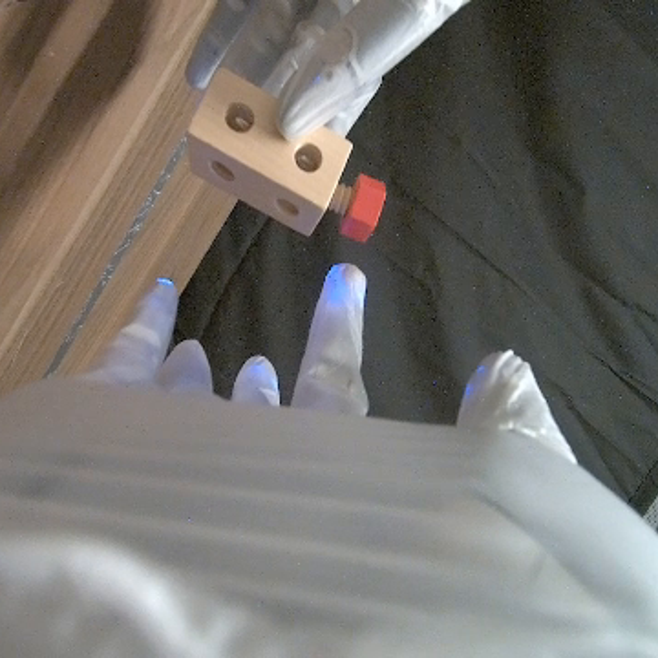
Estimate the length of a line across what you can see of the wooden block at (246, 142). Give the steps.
Physical size ≈ 5.8 cm
Edges: (196, 113), (333, 194)
Apparent size = √((333 − 196)² + (194 − 113)²) = 159 px
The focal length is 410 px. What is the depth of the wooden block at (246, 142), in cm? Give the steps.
Depth = focal length × physical size ÷ apparent size = 410 × 5.8 ÷ 159 = 15.0 cm
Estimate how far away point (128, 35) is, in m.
0.236
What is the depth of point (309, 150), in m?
0.163
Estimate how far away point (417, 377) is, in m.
0.653
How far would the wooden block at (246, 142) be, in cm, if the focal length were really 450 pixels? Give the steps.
Depth = focal length × physical size ÷ apparent size = 450 × 5.8 ÷ 159 = 16.4 cm
